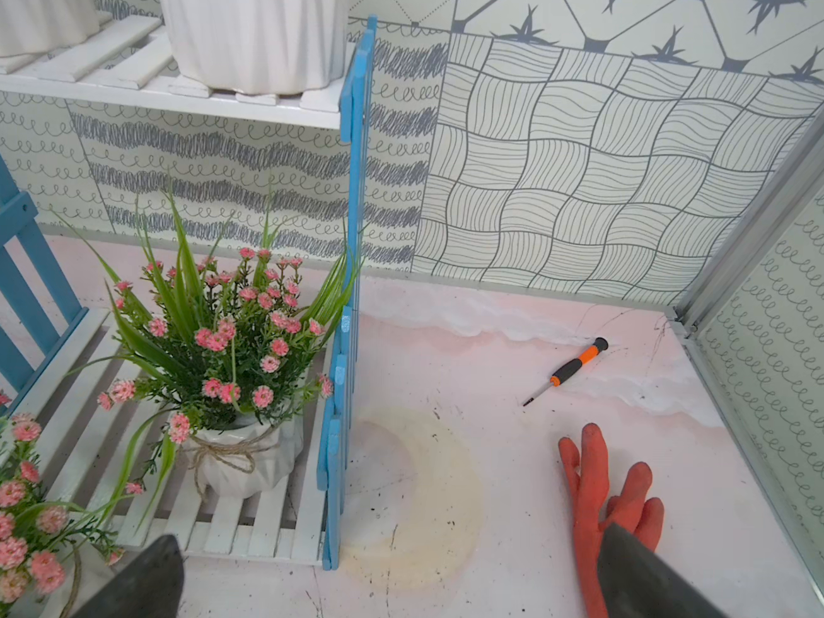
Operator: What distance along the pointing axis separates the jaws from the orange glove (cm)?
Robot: 17.4 cm
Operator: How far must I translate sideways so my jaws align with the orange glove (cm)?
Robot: 20.2 cm to the right
